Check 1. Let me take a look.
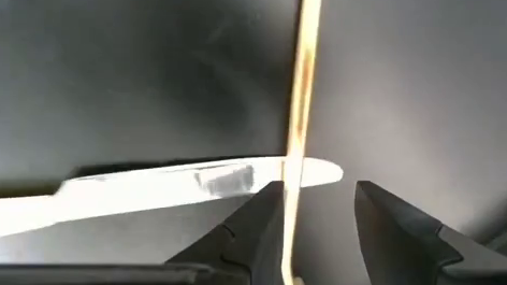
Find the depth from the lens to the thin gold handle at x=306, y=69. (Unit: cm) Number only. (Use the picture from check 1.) 12.3
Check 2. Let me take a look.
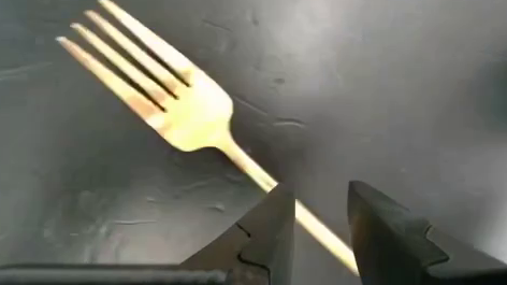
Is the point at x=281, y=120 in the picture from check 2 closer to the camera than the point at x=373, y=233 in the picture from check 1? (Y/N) N
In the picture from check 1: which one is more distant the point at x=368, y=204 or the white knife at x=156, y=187 white knife at x=156, y=187
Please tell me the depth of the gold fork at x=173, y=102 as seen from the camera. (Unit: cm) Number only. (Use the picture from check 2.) 11.6
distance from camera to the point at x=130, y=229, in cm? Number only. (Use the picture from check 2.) 12.2
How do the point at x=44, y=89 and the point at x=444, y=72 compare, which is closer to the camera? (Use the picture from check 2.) point at x=44, y=89
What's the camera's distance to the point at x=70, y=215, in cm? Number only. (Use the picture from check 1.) 13.5
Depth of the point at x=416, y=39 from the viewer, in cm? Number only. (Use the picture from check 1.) 12.4
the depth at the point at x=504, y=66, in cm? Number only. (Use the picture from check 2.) 13.9
